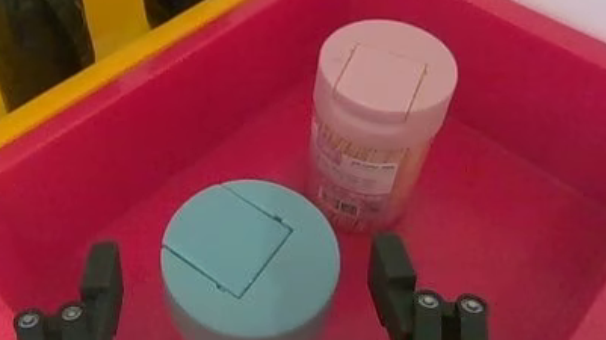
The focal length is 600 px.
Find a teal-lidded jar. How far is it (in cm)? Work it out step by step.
Pixel: (242, 251)
Endpoints: (160, 262), (339, 262)
Apparent size = 339 - 160 = 179 px
Actual size ≈ 4.7 cm
Distance from the camera = focal length · actual size / apparent size = 600 · 4.7 / 179 = 15.8 cm
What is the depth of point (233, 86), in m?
0.270
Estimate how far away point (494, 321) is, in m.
0.229
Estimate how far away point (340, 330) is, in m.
0.228
